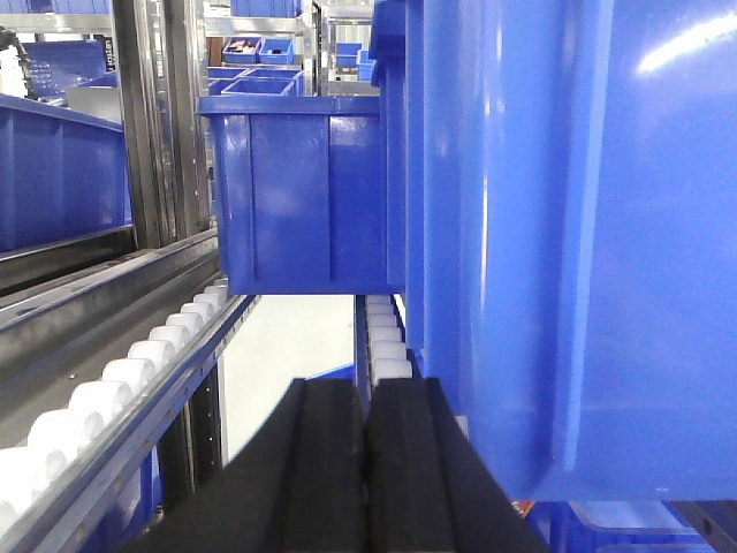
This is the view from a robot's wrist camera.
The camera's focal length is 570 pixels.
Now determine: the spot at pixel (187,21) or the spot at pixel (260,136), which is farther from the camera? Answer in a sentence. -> Comparing how far the spot at pixel (187,21) and the spot at pixel (260,136) are from the camera, the farther is the spot at pixel (187,21).
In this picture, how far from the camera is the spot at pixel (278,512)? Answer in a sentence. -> Relative to the camera, the spot at pixel (278,512) sits at a depth of 7.3 centimeters.
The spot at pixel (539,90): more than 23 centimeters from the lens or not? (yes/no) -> no
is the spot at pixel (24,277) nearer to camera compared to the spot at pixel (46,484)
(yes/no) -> no
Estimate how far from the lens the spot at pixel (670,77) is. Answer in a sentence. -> The spot at pixel (670,77) is at a depth of 16.6 centimeters.
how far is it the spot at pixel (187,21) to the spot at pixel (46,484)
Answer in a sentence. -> The Euclidean distance from the spot at pixel (187,21) to the spot at pixel (46,484) measures 76.9 centimeters.
